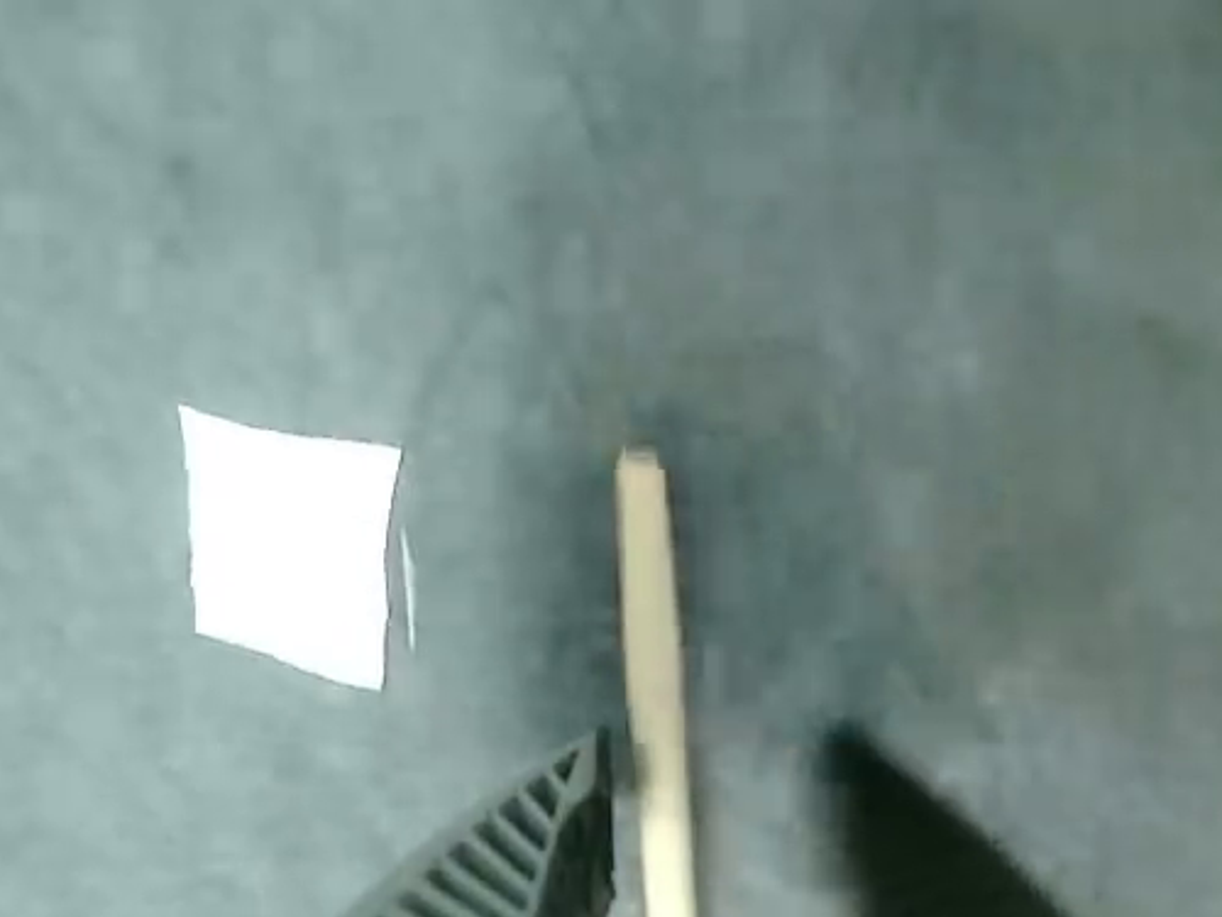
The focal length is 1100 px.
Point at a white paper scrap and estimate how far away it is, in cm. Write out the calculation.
Location: (292, 541)
Edges: (190, 554), (407, 541)
Span in the image = sqrt((407 - 190)**2 + (554 - 541)**2) = 217 px
Actual span ~ 2.0 cm
Depth = focal length * actual span / span in the image = 1100 * 2.0 / 217 = 10.1 cm
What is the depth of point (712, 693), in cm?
11.2
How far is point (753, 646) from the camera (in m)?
0.110
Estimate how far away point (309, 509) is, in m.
0.102
